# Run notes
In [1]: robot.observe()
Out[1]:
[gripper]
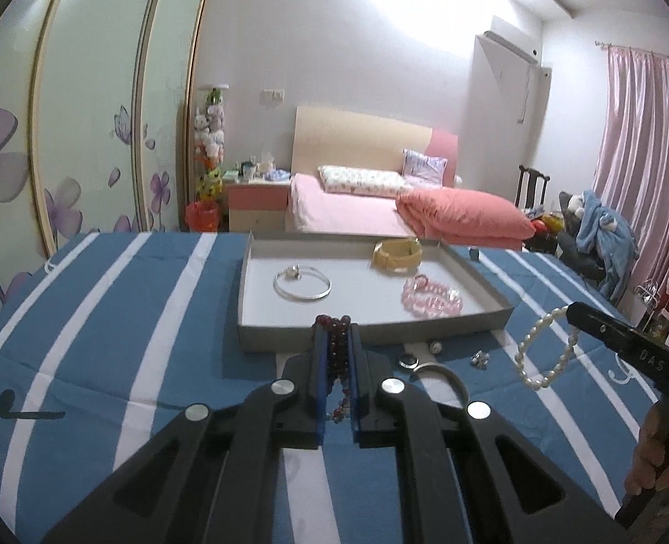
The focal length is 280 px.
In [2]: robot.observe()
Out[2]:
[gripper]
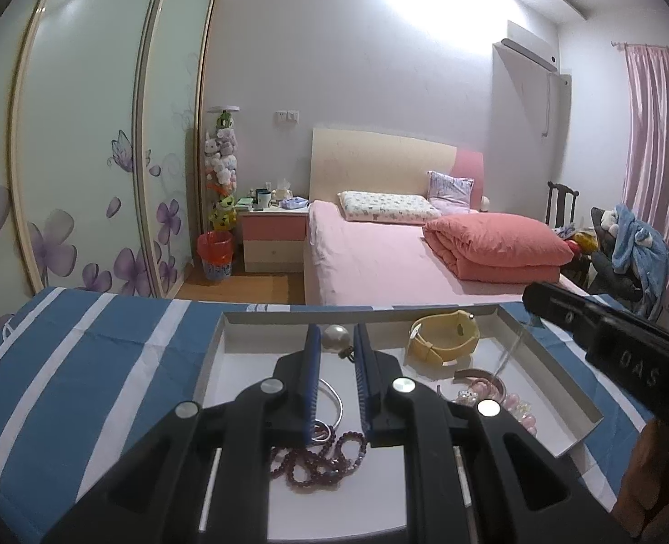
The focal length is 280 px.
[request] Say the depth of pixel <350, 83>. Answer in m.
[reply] 1.8 m
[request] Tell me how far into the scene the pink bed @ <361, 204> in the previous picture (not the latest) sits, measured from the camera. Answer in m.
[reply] 1.7 m
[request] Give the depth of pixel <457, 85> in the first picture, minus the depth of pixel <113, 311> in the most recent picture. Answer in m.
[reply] 1.7 m
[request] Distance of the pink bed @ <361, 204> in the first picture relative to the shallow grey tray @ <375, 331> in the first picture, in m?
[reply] 1.5 m
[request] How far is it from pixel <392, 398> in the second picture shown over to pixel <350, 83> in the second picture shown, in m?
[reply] 2.2 m
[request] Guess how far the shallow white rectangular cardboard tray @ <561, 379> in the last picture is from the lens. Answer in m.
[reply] 0.2 m
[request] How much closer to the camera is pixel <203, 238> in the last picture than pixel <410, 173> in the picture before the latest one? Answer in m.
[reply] 0.4 m
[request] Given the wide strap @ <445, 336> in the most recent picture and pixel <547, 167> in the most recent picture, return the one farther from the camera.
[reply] pixel <547, 167> in the most recent picture
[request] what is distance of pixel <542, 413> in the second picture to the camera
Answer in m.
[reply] 0.2 m
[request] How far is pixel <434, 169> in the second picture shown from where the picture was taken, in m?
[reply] 2.0 m
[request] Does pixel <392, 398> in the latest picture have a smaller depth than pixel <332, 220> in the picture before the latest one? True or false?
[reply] true
